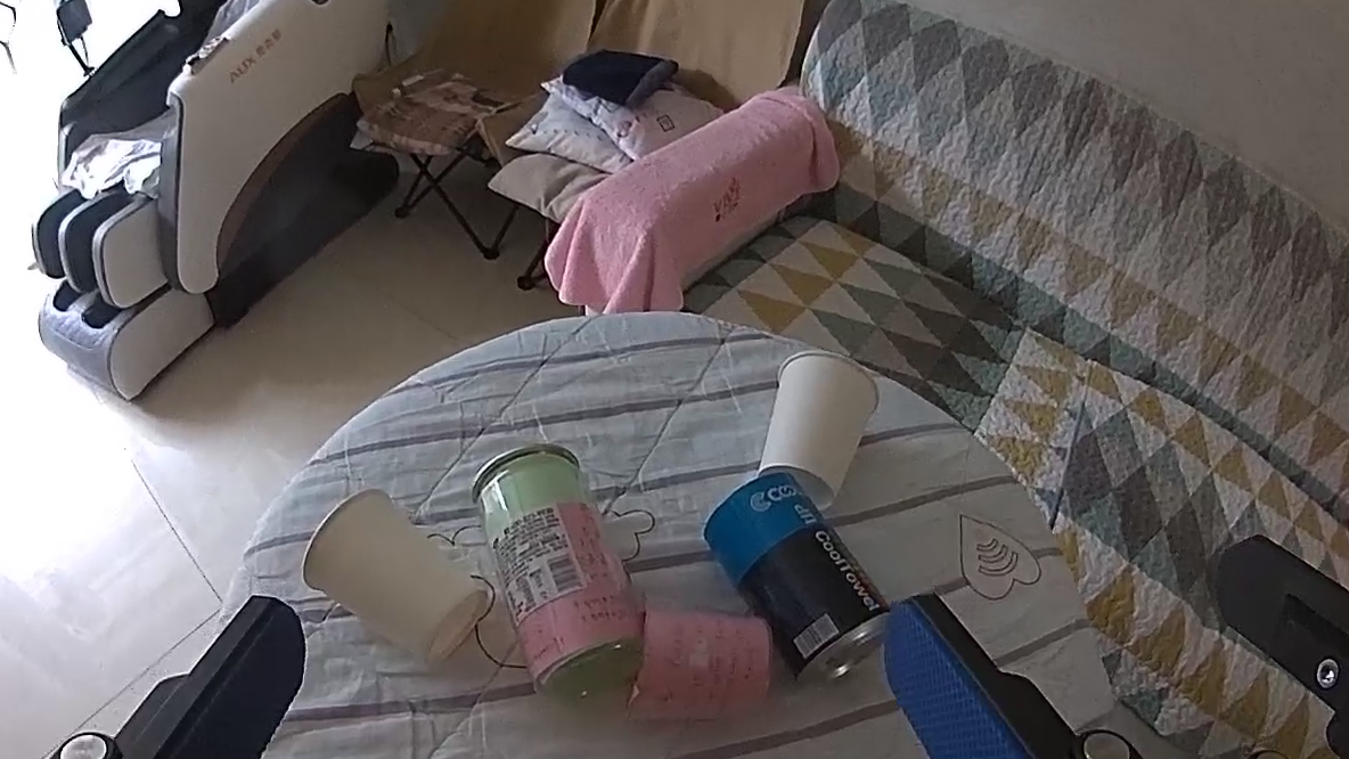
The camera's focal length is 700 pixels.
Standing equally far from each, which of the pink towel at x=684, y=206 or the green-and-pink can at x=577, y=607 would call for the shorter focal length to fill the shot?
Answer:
the pink towel
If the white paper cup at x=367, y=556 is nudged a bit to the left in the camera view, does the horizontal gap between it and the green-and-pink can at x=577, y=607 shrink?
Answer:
no
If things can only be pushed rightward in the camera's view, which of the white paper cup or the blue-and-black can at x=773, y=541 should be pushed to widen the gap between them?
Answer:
the blue-and-black can
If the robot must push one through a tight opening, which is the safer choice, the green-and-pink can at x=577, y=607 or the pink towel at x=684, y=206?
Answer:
the green-and-pink can
